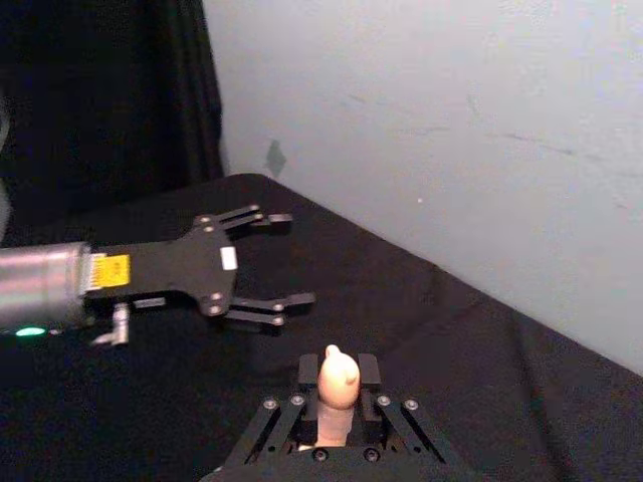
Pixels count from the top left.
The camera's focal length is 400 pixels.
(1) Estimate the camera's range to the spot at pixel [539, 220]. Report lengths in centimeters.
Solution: Around 38.0 centimeters.
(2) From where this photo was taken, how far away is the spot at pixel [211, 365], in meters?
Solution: Around 0.365 meters.
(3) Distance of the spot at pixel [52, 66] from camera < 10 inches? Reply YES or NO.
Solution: NO.
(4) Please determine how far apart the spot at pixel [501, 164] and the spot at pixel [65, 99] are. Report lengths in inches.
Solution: Around 28.9 inches.
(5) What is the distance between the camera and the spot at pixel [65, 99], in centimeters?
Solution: Around 70.6 centimeters.
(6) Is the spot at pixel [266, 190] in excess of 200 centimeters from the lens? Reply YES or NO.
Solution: NO.
